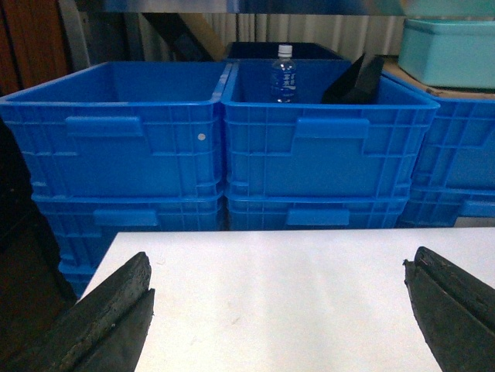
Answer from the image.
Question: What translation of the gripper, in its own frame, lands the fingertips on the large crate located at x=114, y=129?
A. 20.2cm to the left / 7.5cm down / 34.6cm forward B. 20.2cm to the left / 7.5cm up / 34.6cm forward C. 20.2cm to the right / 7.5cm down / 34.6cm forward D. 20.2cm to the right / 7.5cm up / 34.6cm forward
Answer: A

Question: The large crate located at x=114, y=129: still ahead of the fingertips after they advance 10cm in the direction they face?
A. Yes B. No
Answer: A

